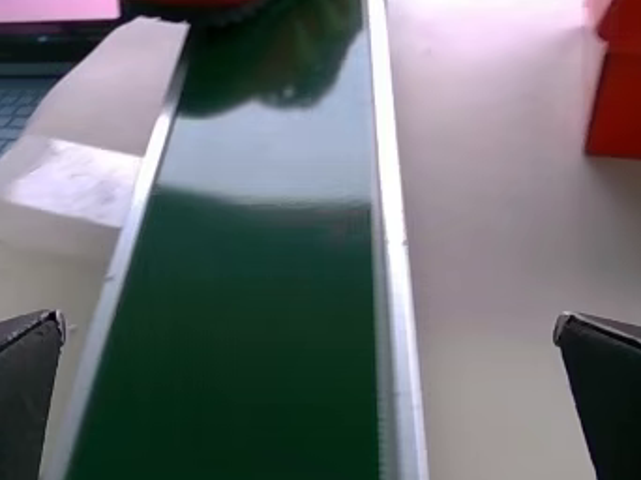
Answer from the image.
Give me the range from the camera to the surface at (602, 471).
9 centimetres.

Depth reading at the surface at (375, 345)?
19 centimetres.

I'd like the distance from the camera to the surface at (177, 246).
23 centimetres.

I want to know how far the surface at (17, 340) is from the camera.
8 centimetres.

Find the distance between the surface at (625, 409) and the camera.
9 centimetres.

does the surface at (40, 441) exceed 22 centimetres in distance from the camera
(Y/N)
N.

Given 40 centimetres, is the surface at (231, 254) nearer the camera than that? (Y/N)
Y.

